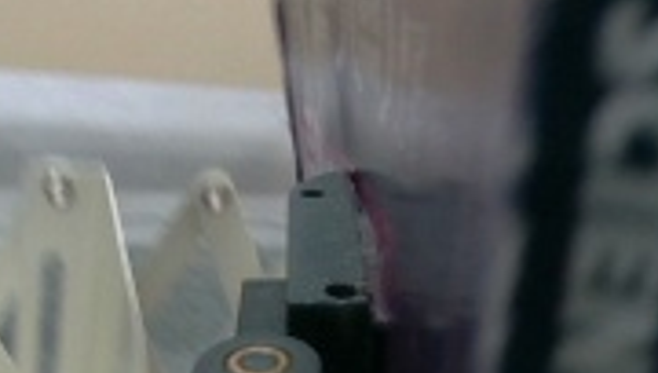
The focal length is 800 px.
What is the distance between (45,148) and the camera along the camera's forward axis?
187.3 cm

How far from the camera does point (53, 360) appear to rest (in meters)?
0.265

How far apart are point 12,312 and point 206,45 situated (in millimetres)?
1294

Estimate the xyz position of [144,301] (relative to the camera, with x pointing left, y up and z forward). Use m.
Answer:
(0.063, -0.039, 0.269)

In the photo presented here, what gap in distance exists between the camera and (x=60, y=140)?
1923 millimetres

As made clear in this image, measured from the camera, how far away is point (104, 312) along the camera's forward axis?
0.258m

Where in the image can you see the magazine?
(641,195)

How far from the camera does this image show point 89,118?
2.059m

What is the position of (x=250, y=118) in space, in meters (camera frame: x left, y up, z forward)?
(0.224, 0.193, 2.262)

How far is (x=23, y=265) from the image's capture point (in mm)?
246

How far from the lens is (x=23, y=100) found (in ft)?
6.743

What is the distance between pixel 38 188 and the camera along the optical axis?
23.3 centimetres
